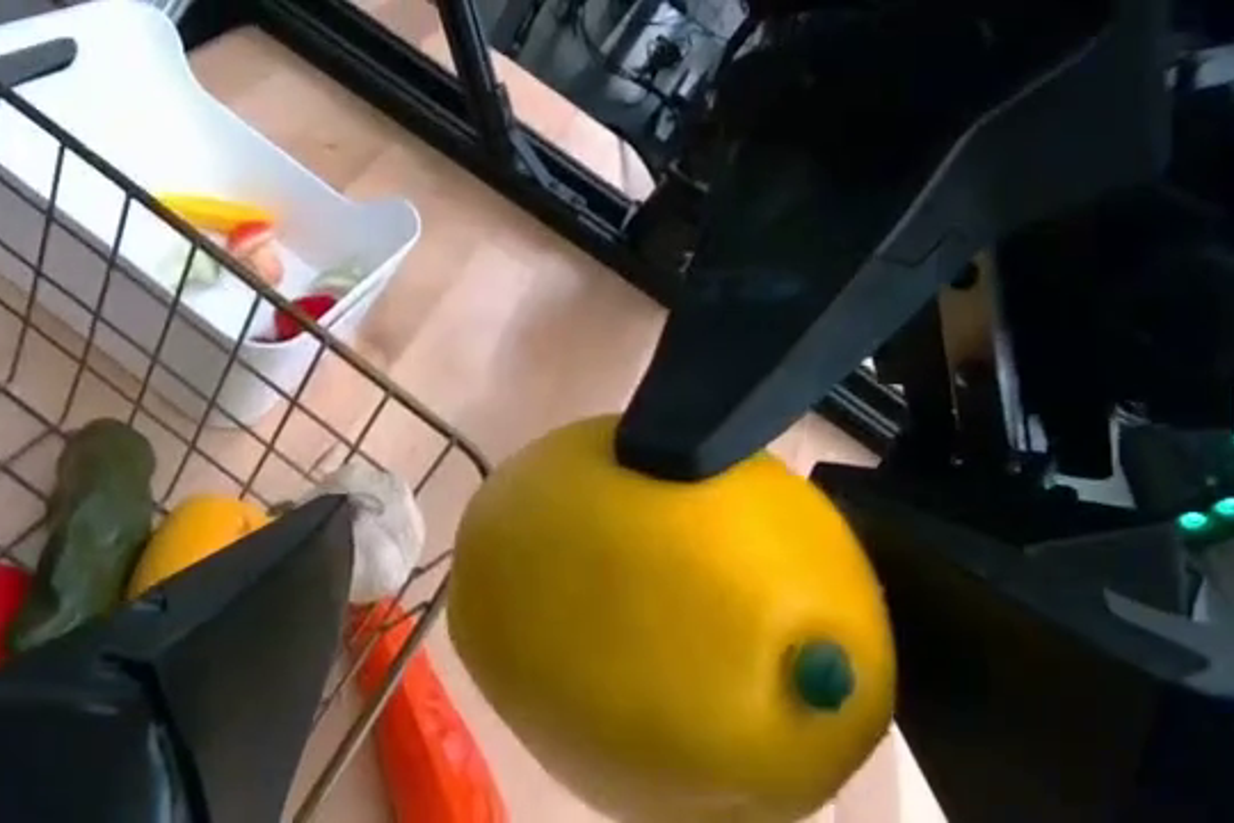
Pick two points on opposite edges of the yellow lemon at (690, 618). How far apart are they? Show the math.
Actual size ≈ 5.3 cm
Endpoints: (449, 618), (887, 618)
Size in pixels = 887 − 449 = 438 px
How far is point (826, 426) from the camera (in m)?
0.632
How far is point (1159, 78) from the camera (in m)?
0.102
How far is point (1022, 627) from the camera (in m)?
0.070
